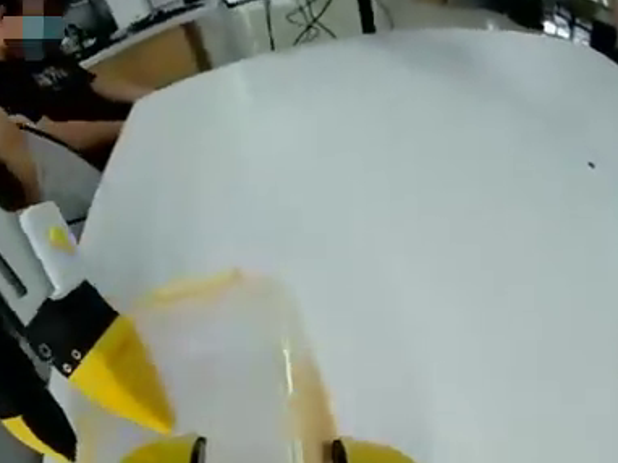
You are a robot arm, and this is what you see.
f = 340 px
Say the depth of pixel (x=389, y=238). Give it in centimeters. Just the number.
Answer:
26.0
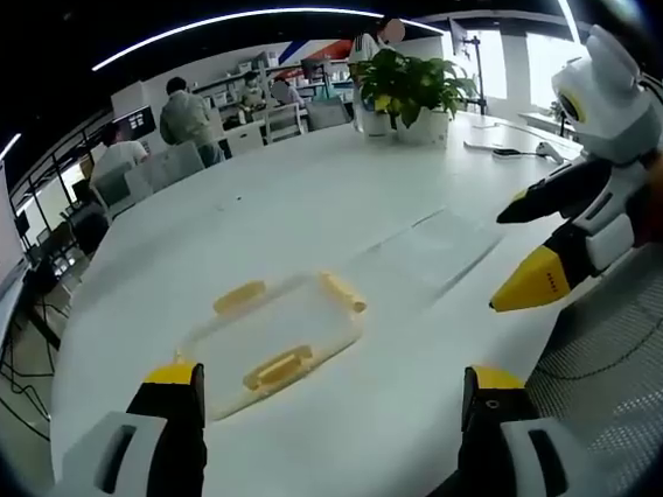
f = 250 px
Say the depth of pixel (x=489, y=112). Give it in centimeters. Just the number.
Answer:
377.1
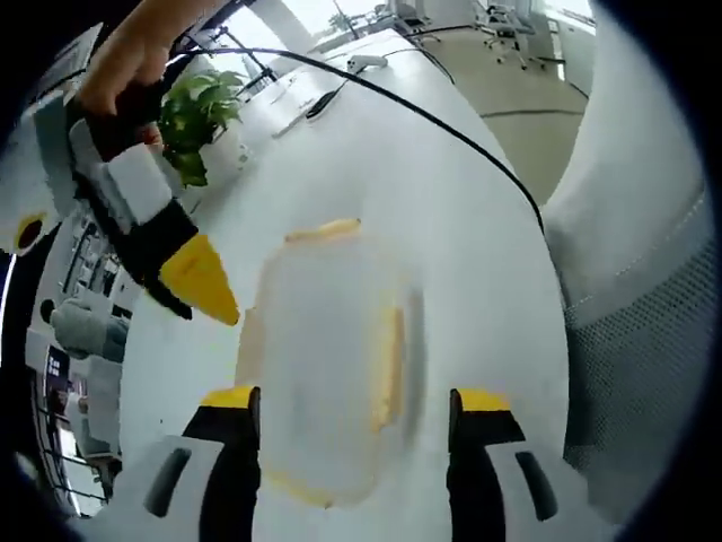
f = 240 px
Say the depth of pixel (x=384, y=108). Give it in centimeters. Just the number.
Answer:
34.6
